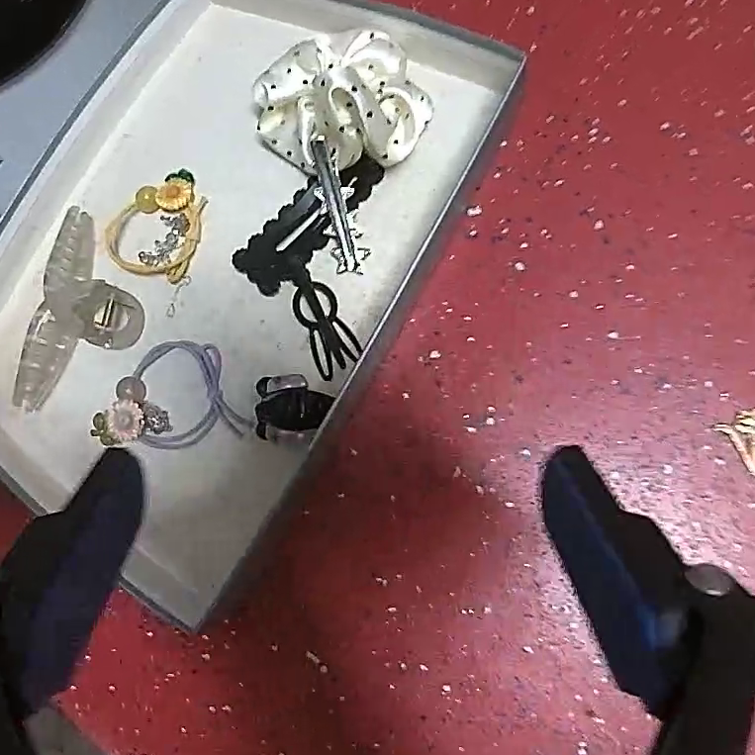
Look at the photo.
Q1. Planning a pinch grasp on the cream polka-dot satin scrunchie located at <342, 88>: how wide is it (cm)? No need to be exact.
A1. 8cm.

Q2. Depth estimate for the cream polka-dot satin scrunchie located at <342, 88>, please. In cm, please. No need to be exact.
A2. 24cm.

